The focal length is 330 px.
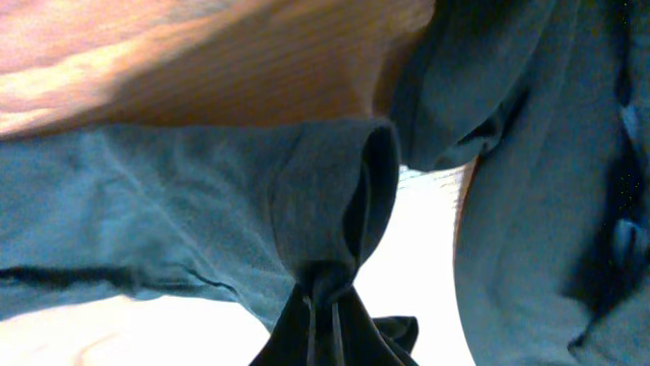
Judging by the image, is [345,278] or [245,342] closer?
[345,278]

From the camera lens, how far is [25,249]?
0.240m

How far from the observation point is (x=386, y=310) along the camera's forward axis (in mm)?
236

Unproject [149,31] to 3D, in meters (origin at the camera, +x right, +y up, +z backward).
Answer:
(-0.083, 0.073, -0.158)

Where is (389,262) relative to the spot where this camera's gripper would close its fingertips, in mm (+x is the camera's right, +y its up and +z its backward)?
(44, -18, -119)

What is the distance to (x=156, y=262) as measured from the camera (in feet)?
0.766

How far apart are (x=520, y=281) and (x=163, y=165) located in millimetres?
225

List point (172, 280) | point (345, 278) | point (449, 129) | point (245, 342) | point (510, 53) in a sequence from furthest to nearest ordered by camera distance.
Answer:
1. point (245, 342)
2. point (172, 280)
3. point (449, 129)
4. point (510, 53)
5. point (345, 278)

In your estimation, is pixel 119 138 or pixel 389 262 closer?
pixel 119 138

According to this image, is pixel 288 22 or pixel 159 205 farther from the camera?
pixel 159 205

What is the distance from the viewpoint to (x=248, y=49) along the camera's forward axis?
157 mm

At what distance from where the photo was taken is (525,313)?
21.5 centimetres

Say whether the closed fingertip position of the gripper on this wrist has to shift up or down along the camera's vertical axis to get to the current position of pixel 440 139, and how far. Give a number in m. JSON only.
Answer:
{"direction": "up", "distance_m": 0.053}

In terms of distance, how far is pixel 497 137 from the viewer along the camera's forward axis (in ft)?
0.506

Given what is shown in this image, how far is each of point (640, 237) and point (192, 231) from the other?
0.797ft

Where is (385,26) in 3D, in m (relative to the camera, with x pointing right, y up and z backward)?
(0.028, 0.069, -0.146)

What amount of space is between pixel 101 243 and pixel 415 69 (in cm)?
23.5

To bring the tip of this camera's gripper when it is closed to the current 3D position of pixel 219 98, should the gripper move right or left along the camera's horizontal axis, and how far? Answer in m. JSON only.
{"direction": "left", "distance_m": 0.053}

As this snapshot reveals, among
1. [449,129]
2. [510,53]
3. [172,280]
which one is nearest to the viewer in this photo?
[510,53]

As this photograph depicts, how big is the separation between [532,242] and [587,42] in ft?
0.354

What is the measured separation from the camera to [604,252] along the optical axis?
0.603 feet

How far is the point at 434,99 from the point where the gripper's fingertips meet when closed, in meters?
0.090

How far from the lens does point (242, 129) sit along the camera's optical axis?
0.170 metres

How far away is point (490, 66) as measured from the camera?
120 millimetres

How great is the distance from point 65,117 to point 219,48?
0.105 meters

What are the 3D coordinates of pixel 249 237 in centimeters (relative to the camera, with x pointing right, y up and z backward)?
(-4.0, -3.0, -18.0)
